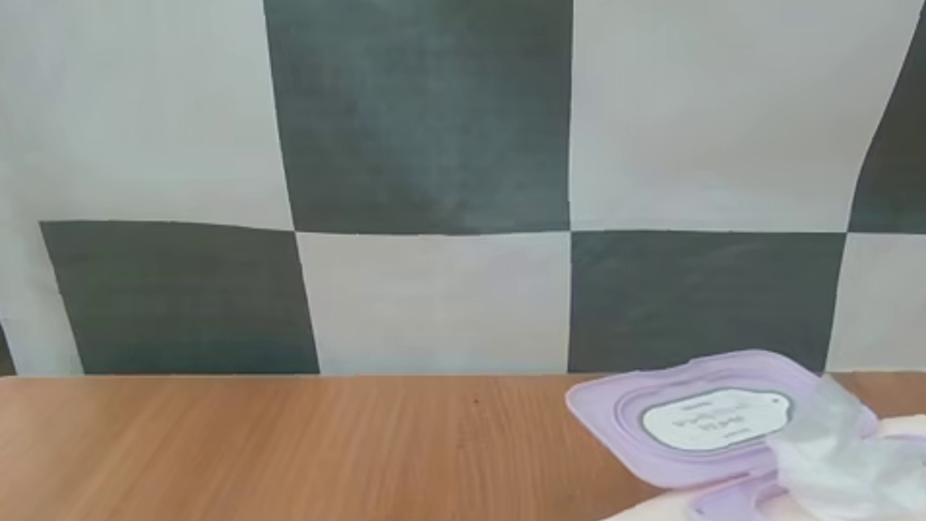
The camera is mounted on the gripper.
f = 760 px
Q: To line the wipe up horizontally with the open lid in the image, which way should it slide, left or right?
A: left
Q: Poking the open lid so it moves away from the image's vertical centre line: right or left side?
A: left
Q: To centre the wipe by trimming the frame, which side should I trim, left or right?
A: left
